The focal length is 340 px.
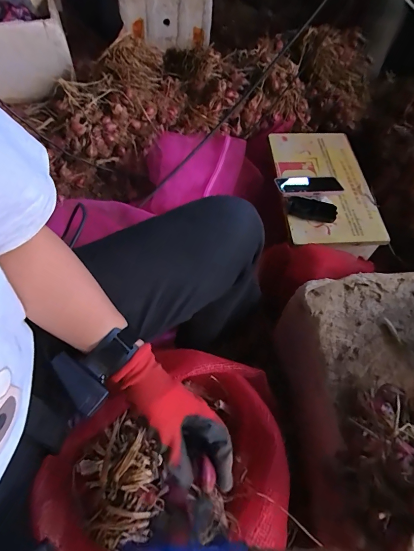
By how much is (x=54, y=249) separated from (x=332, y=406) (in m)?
0.44

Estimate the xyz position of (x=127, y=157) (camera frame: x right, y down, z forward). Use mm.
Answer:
(-243, -360, 1001)

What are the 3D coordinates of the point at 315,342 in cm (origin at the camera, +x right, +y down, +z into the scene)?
(18.0, 11.1, 56.7)

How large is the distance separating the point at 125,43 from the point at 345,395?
3.707ft

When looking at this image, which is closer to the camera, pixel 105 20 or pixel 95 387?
pixel 95 387

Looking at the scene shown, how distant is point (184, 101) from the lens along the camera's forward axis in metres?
1.05

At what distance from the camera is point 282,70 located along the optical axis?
103.2 centimetres

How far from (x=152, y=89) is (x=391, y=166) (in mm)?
748

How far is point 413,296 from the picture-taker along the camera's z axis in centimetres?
59.3

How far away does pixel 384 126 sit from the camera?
102.5cm

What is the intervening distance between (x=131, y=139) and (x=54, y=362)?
82.9cm

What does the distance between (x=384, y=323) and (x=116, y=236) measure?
44.7 centimetres

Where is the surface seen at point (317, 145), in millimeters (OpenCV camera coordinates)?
(329, -390, 988)

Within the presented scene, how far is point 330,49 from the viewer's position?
46.51 inches

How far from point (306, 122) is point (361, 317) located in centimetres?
82.0

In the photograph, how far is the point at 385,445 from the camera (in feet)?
1.24

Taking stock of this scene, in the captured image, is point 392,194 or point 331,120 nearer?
point 392,194

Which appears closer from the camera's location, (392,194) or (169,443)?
(169,443)

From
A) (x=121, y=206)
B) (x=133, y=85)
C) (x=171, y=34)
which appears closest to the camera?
(x=121, y=206)

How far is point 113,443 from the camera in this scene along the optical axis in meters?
0.48

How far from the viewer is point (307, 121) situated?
1.13 m

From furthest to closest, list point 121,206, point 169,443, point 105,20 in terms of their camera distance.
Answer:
1. point 105,20
2. point 121,206
3. point 169,443

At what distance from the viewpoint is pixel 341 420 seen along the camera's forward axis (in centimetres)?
48.1
